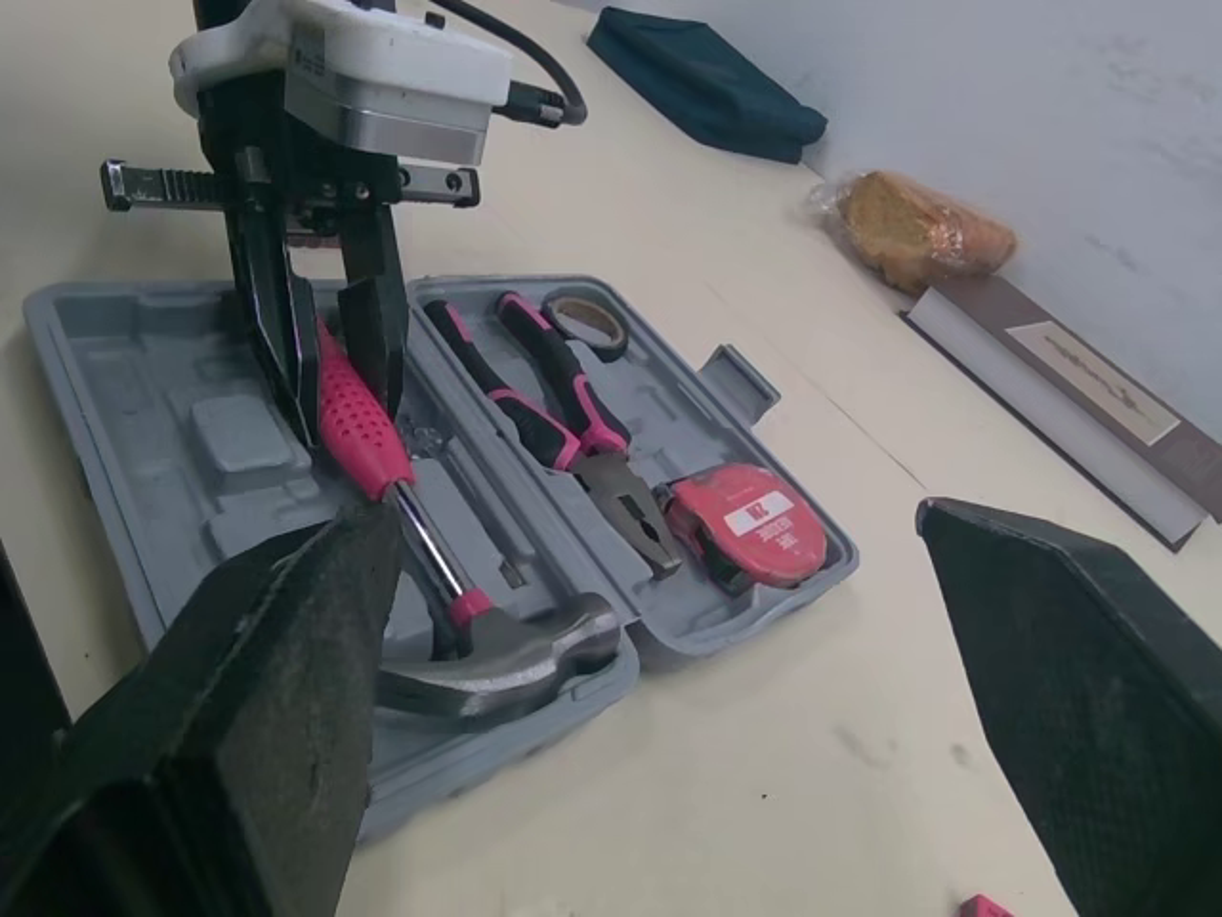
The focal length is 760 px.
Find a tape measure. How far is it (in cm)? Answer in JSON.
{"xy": [739, 516], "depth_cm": 29.0}
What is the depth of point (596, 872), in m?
0.198
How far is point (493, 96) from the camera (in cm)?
18.1
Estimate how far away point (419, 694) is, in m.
0.181
